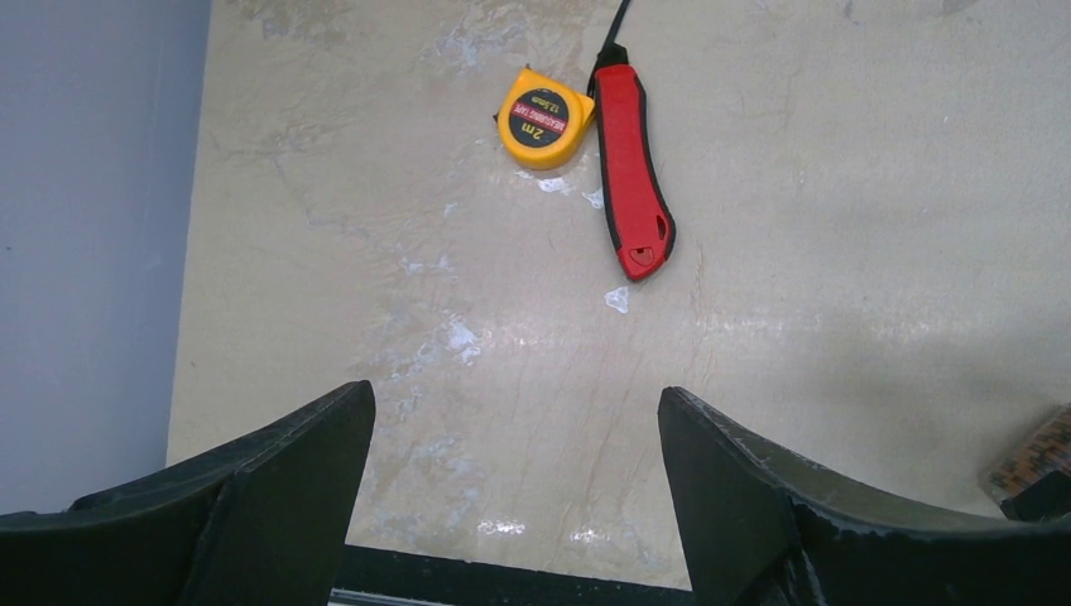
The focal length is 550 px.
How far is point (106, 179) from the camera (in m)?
0.379
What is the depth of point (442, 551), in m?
0.368
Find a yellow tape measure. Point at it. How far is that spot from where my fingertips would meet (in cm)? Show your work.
Where the fingertips would meet: pixel (515, 395), depth ≈ 14.8 cm
Yellow tape measure: pixel (544, 114), depth ≈ 35.6 cm
Ahead = object depth - fingertip depth = 35.6 - 14.8 = 20.8 cm
Right of the fingertips ≈ 0.9 cm
Down from the fingertips ≈ -14.9 cm
Distance = √(ahead² + right² + down²) = √(20.8² + 0.9² + (-14.9)²) = 25.6 cm
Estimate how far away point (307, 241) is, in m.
0.406
